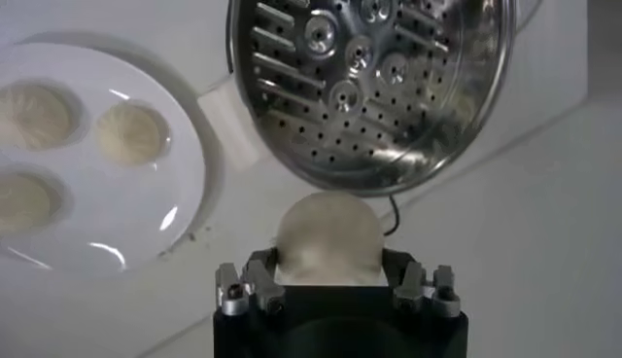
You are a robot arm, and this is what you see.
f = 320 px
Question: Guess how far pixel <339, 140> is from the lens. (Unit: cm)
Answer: Roughly 39.5 cm

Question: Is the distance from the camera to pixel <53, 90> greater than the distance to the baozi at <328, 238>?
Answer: Yep

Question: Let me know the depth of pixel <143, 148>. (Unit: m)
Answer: Roughly 0.440 m

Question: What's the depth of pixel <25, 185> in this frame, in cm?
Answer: Roughly 42.4 cm

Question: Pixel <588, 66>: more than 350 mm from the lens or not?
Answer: Yep

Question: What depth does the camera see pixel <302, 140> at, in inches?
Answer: Roughly 15.0 in

